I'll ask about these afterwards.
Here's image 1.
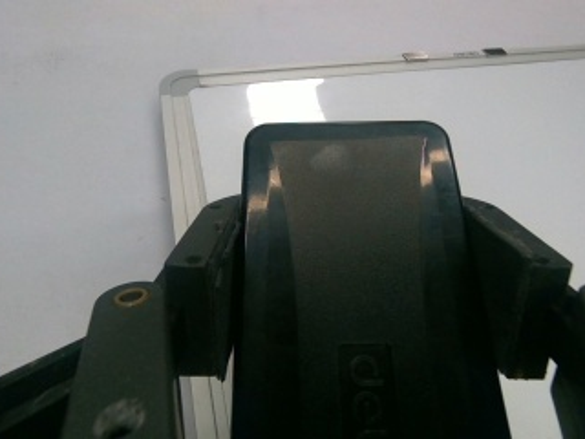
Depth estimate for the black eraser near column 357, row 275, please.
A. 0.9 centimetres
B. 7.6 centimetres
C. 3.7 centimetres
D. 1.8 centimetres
B.
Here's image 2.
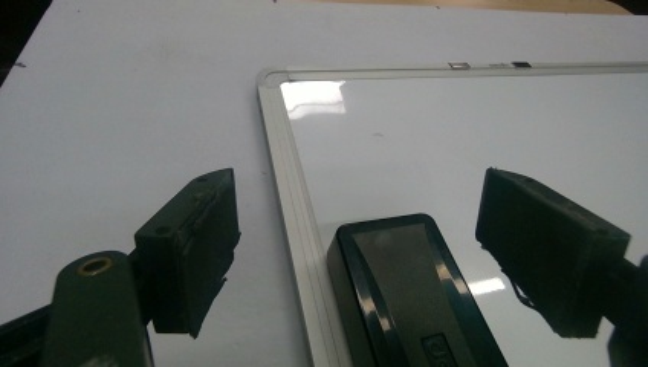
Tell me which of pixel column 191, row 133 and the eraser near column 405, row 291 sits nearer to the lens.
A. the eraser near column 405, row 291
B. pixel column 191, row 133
A.
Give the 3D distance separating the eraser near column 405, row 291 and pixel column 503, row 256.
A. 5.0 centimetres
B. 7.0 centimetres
A.
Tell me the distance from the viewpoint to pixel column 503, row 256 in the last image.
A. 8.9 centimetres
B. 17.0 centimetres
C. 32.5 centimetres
A.
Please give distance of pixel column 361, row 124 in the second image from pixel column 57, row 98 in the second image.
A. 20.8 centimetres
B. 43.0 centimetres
A.
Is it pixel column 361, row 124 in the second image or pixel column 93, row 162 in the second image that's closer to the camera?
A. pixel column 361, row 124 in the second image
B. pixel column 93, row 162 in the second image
B.
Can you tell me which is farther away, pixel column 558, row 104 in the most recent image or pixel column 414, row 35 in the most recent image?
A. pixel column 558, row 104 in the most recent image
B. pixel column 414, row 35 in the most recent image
B.
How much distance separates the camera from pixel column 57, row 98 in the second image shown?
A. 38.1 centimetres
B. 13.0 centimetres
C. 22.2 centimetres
C.
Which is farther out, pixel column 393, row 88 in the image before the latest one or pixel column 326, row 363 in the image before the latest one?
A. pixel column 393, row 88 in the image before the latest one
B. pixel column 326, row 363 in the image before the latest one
A.
